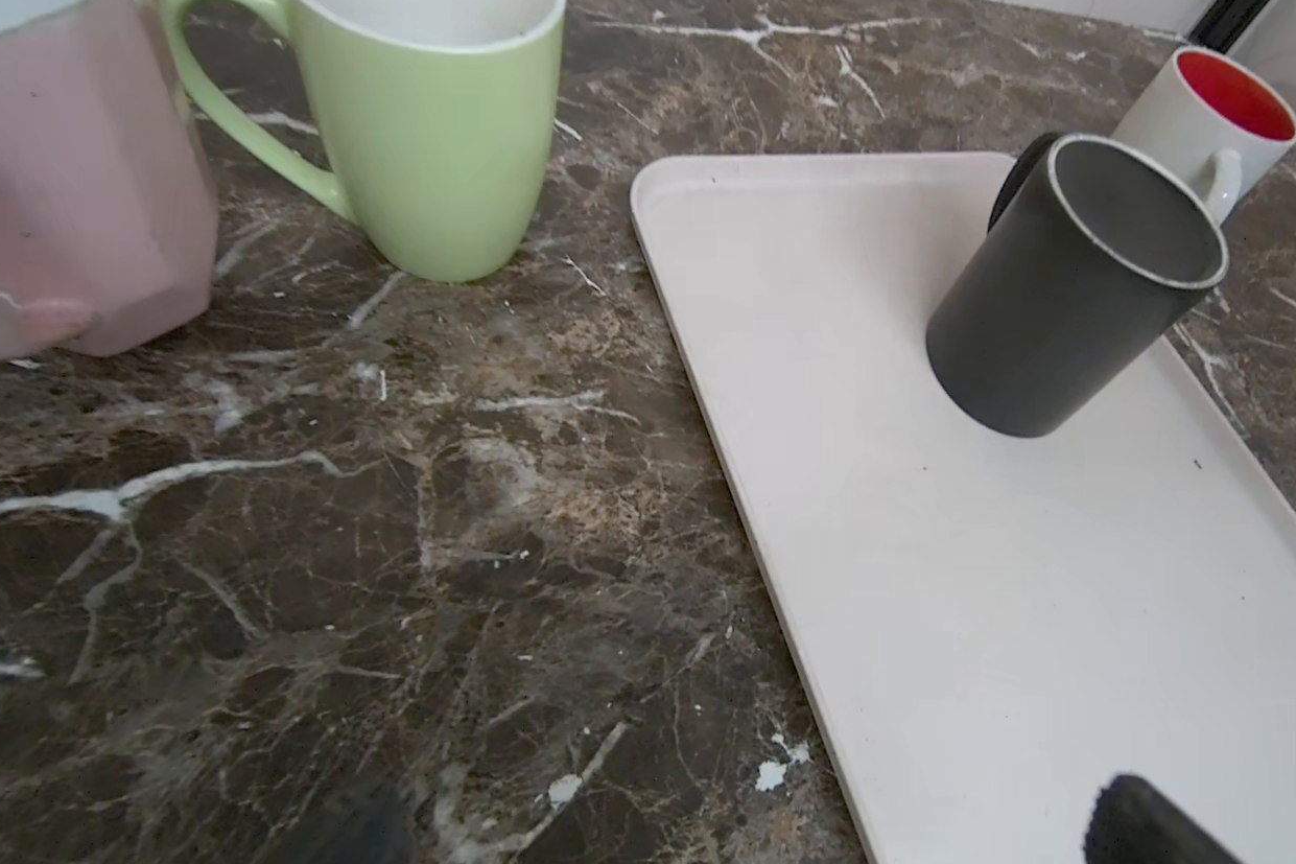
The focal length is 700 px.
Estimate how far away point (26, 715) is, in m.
0.180
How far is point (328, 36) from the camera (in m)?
0.198
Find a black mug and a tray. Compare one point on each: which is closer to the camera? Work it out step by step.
Black mug: at (1098, 258), depth: about 25.1 cm
Tray: at (1069, 607), depth: about 28.6 cm
Comparison: 25.1 < 28.6
Answer: black mug
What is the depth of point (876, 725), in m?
0.238
